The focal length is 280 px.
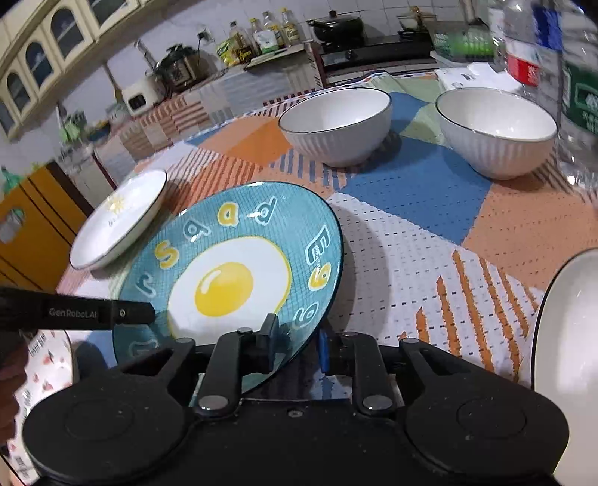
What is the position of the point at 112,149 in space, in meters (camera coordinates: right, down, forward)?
(-1.043, -0.632, 1.261)

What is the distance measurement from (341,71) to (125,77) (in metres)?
1.37

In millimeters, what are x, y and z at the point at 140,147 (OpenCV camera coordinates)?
(-845, -612, 1274)

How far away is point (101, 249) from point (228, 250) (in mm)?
268

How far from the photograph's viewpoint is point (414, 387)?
6.8 centimetres

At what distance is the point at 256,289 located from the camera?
0.660ft

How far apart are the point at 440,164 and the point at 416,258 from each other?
121 mm

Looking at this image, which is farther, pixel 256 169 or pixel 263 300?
pixel 256 169

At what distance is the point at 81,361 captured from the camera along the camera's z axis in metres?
0.23

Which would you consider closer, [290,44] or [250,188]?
[250,188]

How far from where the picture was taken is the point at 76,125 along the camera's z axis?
1387 millimetres

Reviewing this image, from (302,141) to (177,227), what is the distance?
0.15m

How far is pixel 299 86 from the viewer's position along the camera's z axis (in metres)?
1.06

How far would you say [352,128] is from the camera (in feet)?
0.71

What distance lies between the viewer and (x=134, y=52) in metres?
1.15

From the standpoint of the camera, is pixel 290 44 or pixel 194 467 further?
pixel 290 44

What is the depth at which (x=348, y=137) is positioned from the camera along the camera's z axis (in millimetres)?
223
